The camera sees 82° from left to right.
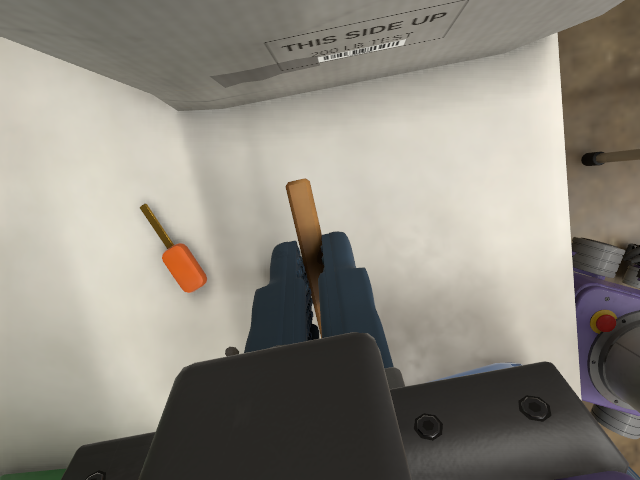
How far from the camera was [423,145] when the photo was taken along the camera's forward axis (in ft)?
1.127

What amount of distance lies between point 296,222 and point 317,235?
0.034 feet

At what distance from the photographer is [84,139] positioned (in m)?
0.367

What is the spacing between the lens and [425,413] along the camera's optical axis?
2.54 inches

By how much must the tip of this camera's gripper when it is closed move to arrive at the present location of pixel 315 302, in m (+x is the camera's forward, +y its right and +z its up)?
(0.001, 0.000, -0.017)

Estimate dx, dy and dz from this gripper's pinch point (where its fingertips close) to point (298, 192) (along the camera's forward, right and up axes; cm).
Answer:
(-0.7, -0.7, 3.0)

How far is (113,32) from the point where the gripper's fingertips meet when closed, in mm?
144

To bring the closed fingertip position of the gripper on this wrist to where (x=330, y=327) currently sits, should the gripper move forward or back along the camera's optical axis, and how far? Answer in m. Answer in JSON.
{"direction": "back", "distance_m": 0.055}

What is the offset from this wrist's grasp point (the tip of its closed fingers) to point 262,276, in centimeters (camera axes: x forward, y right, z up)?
(21.9, -5.7, -2.7)

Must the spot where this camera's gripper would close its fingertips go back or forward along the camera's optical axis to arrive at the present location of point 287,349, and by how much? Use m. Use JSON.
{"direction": "back", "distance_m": 0.103}

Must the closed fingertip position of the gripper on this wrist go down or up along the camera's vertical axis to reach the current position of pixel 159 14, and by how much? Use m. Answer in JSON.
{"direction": "up", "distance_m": 0.110}

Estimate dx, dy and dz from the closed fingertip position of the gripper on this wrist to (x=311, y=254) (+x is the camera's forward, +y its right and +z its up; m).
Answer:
(-0.003, -0.002, 0.004)

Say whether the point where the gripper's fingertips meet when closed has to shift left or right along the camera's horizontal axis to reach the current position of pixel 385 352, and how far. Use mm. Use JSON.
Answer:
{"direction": "right", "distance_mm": 18}

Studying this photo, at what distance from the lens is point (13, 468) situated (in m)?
0.440

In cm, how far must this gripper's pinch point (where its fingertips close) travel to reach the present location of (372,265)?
21.5

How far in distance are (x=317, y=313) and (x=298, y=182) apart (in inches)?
2.24

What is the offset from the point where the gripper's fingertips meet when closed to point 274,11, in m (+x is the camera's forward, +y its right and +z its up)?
(0.020, -0.020, 0.121)

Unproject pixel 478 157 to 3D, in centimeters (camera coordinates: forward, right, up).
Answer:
(34.1, 14.7, 7.7)

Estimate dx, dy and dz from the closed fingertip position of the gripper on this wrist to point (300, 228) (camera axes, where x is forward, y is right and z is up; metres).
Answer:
(-0.005, -0.006, 0.015)
